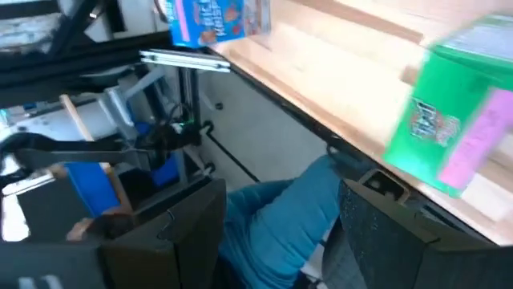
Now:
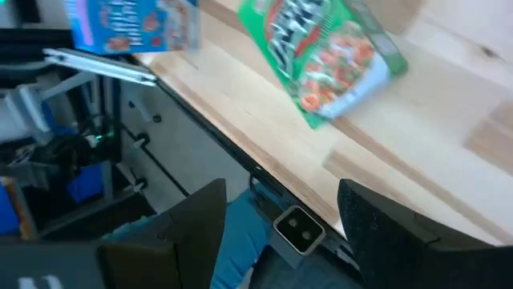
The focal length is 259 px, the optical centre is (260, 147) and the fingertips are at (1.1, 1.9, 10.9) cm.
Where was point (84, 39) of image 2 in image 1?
[182, 37]
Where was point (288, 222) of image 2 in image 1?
[371, 184]
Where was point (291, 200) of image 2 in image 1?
[371, 165]
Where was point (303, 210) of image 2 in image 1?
[384, 173]
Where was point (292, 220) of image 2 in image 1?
[374, 181]
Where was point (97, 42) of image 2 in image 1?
[192, 38]
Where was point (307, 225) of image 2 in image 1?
[389, 186]
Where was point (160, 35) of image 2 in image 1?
[239, 23]
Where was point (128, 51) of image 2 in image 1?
[215, 42]
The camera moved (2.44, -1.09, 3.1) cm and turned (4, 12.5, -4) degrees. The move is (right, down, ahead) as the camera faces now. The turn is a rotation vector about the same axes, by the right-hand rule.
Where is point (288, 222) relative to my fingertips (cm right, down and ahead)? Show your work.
Match in image 1: (371, 184)
Lens distortion: small
With the camera's turn undone = (371, 184) rotated by (-4, -12.5, 4) degrees = (307, 205)
Shift in x = 307 - 288 = 19 px
Pixels from centre = 307 - 260 = 47 px
Depth = (focal length * move right - pixels from centre * move ahead) / shift = (259 * 2.44 - 47 * 3.1) / 19 = (631.96 - 145.7) / 19 = 486.26 / 19 = 25.6 cm
Right of the camera ≈ 2.9 cm
Down from the camera ≈ 7.5 cm
Offset = (right, down, depth) - fingertips = (2.9, 7.5, 25.6) - (1.1, 1.9, 10.9) = (1.8, 5.6, 14.7) cm
Between the fingers? no
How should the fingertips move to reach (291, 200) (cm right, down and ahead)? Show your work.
Match in image 1: (371, 165)
Lens distortion: small
With the camera's turn undone = (371, 165) rotated by (-4, -12.5, 4) degrees = (308, 187)
Shift in x = 308 - 291 = 17 px
Pixels from centre = 308 - 260 = 48 px
Depth = (focal length * move right - pixels from centre * move ahead) / shift = (259 * 2.44 - 48 * 3.1) / 17 = (631.96 - 148.8) / 17 = 483.16 / 17 = 28.4 cm
Right of the camera = (x - centre x) * depth / focal length = (291 - 260) * 28.4 / 259 = 3.4 cm
Down from the camera = (y - centre y) * depth / focal length = (200 - 147) * 28.4 / 259 = 5.8 cm
Offset = (right, down, depth) - fingertips = (3.4, 5.8, 28.4) - (1.1, 1.9, 10.9) = (2.3, 3.9, 17.5) cm
Between the fingers? no
